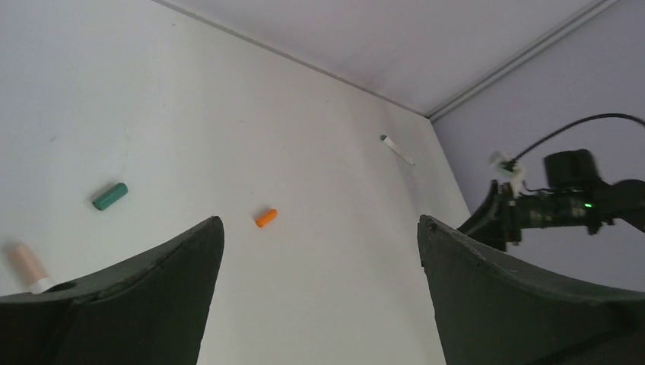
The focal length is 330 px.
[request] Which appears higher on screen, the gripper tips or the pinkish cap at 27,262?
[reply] the gripper tips
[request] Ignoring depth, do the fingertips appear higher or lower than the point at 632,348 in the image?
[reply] higher
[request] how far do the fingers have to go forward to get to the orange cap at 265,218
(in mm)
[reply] 147 mm
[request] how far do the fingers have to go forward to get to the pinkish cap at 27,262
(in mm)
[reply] 31 mm
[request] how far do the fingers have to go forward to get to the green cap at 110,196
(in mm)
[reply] 103 mm
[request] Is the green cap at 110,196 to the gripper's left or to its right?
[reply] left
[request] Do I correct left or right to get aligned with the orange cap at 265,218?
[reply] left
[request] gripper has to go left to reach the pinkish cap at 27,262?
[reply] yep
